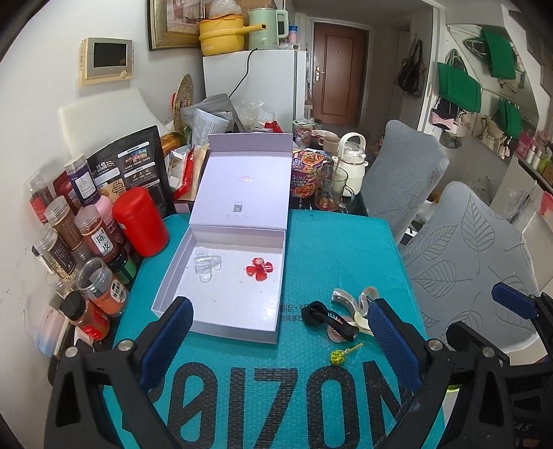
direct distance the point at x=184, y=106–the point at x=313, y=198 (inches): 22.5
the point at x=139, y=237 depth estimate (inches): 17.2
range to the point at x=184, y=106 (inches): 26.6
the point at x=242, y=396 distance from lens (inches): 10.4
